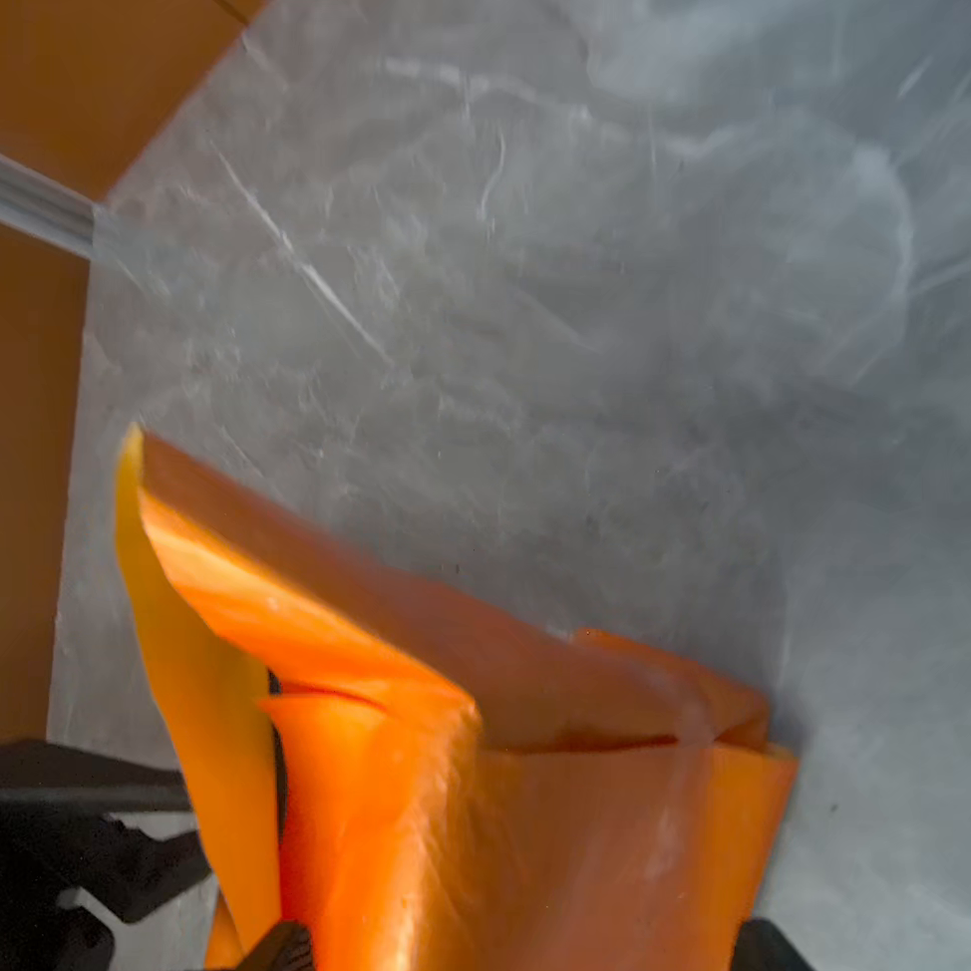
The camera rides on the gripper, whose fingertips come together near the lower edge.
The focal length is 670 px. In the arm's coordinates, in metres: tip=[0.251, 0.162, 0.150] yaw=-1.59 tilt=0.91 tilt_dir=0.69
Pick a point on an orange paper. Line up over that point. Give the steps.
Orange paper: at (534, 791)
Going straight down, the gripper lands at: (821, 827)
Gap right in the image ~ -0.019 m
Gap up in the image ~ 0.018 m
Image right, in the arm's axes = (cos(yaw), sin(yaw)) = (cos(-1.59), sin(-1.59)) = (-0.019, -1.000)
Image up, in the arm's axes = (-sin(yaw), cos(yaw)) = (1.000, -0.019)
Move = gap right * image right + gap up * image up = -0.019 * (-0.019, -1.000) + 0.018 * (1.000, -0.019) = (0.018, 0.019) m
New position = tip + move = (0.251, 0.162) + (0.018, 0.019) = (0.269, 0.181) m
Length of the move = sqrt(0.018**2 + 0.019**2) = 0.026 m
Lined up to begin with (within 0.02 m)? 0.026 >= 0.02, so no
